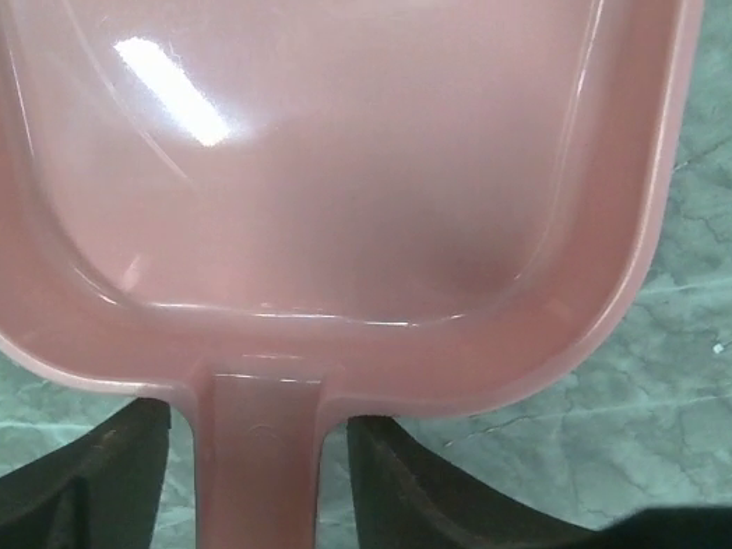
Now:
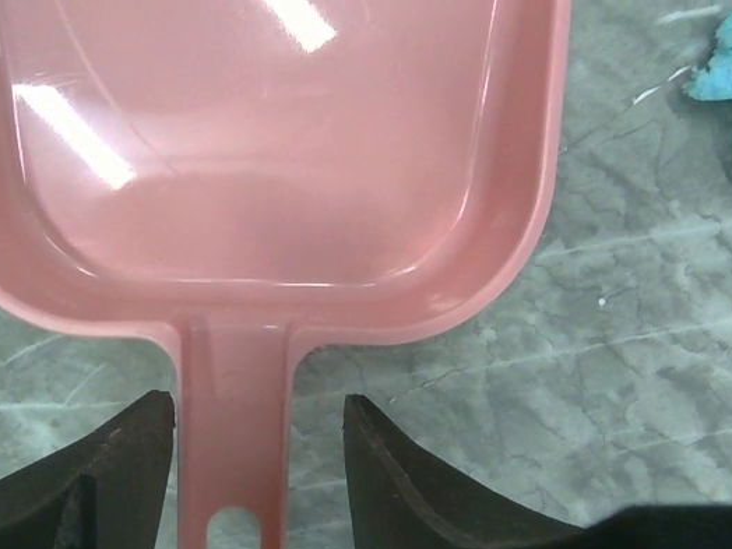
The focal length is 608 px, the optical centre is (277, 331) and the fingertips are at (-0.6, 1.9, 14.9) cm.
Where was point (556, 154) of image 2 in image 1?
[670, 176]
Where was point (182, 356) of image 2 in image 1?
[200, 417]
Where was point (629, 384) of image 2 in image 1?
out of view
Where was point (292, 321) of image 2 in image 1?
[325, 380]
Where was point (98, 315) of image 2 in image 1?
[108, 365]
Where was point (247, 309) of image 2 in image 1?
[279, 357]
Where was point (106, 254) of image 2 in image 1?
[132, 283]
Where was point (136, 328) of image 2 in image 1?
[146, 389]
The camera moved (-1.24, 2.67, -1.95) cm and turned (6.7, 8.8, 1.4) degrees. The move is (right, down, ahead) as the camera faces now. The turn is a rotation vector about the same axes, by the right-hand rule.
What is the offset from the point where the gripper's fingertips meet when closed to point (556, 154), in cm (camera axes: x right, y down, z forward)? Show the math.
Match in image 1: (670, 176)
Lens distortion: small
Corrected for the turn = (670, 176) rotated by (-6.7, -8.8, -1.4) degrees = (539, 252)
Disparity in y = 252 - 154 = 98 px
Pixels from centre = 252 - 331 = -79 px
Depth = (focal length * move down - pixels from centre * move ahead) / disparity = (608 * 2.67 - (-79) * (-1.95)) / 98 = (1623.36 - 154.05) / 98 = 1469.31 / 98 = 15.0 cm
Right of the camera = (x - centre x) * depth / focal length = (556 - 277) * 15.0 / 608 = 6.9 cm
Down from the camera = (y - centre y) * depth / focal length = (154 - 331) * 15.0 / 608 = -4.4 cm
Offset = (right, down, depth) - fingertips = (6.9, -4.4, 15.0) - (-0.6, 1.9, 14.9) = (7.5, -6.3, 0.1) cm
Is that point where the fingertips would close? no
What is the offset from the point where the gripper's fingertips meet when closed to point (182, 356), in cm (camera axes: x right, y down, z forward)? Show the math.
Match in image 1: (200, 417)
Lens distortion: small
Corrected for the turn = (200, 417) rotated by (-6.7, -8.8, -1.4) degrees = (102, 498)
Disparity in y = 498 - 356 = 142 px
Pixels from centre = 498 - 331 = 167 px
Depth = (focal length * move down - pixels from centre * move ahead) / disparity = (608 * 2.67 - 167 * (-1.95)) / 142 = (1623.36 - (-325.65)) / 142 = 1949.01 / 142 = 13.7 cm
Right of the camera = (x - centre x) * depth / focal length = (182 - 277) * 13.7 / 608 = -2.1 cm
Down from the camera = (y - centre y) * depth / focal length = (356 - 331) * 13.7 / 608 = 0.6 cm
Offset = (right, down, depth) - fingertips = (-2.1, 0.6, 13.7) - (-0.6, 1.9, 14.9) = (-1.5, -1.3, -1.2) cm
Is that point where the fingertips would close? maybe
